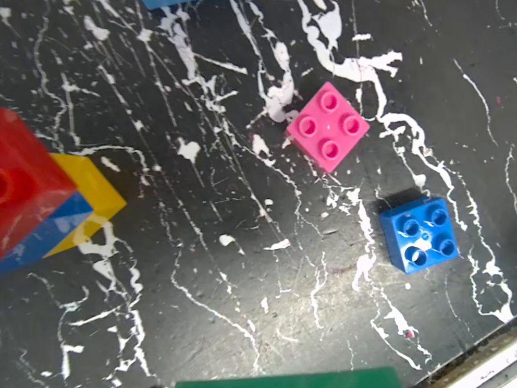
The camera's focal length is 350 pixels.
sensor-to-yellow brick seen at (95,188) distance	17.5cm.
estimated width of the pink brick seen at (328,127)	3.2cm.
